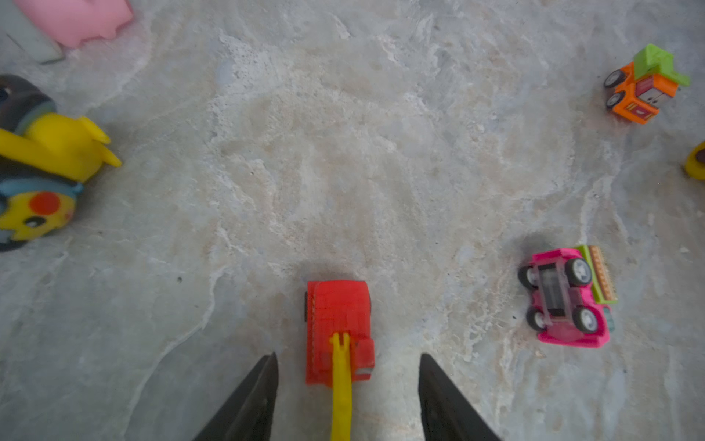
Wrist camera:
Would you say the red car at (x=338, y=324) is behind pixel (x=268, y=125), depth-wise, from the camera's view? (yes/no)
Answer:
No.
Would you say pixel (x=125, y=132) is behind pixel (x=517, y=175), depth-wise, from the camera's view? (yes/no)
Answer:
No.
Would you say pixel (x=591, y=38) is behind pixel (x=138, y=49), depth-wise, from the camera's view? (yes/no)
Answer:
Yes.
